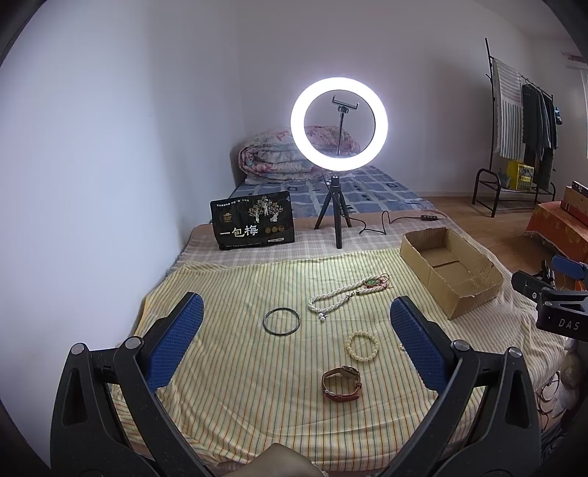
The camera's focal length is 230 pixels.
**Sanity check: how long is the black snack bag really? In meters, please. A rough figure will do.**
0.23 m

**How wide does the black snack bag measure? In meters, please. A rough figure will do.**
0.15 m

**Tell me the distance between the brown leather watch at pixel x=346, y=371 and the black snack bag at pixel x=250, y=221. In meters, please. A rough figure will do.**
0.48 m

